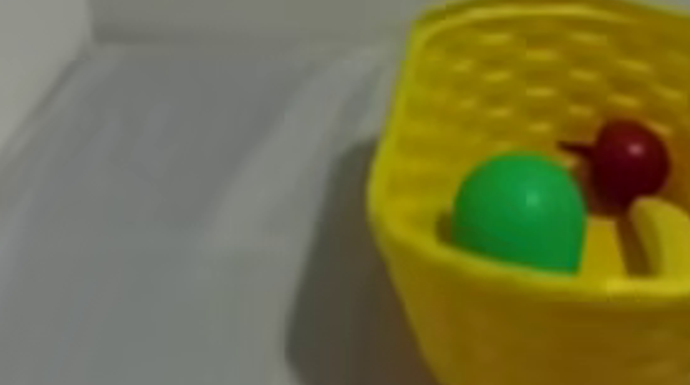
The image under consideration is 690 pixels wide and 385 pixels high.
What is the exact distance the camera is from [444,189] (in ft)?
1.751

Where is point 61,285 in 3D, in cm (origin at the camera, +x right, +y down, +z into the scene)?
(-16.8, 5.4, 55.9)

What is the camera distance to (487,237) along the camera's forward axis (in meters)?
0.485

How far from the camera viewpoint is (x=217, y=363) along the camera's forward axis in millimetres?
497

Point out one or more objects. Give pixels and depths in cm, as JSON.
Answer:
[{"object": "yellow basket", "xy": [572, 345], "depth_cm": 38.1}, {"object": "green fruit", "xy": [517, 212], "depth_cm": 48.0}, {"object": "small red fruit", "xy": [628, 157], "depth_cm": 53.3}]

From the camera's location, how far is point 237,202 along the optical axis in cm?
60.1

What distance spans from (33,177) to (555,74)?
0.354m

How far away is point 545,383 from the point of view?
1.323 feet

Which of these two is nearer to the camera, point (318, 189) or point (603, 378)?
point (603, 378)

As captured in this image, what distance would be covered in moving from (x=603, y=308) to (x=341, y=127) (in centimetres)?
31.9

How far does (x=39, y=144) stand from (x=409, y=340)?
332 mm

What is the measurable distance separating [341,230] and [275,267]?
0.151 ft

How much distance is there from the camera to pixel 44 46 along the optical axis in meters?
0.717

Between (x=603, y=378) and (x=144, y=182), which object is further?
(x=144, y=182)

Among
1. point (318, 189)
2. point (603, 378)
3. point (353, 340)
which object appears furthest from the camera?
point (318, 189)

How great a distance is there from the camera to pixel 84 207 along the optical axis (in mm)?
615

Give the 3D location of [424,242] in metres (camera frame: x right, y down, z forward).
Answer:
(0.031, 0.019, 0.375)

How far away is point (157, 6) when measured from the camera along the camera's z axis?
30.22 inches
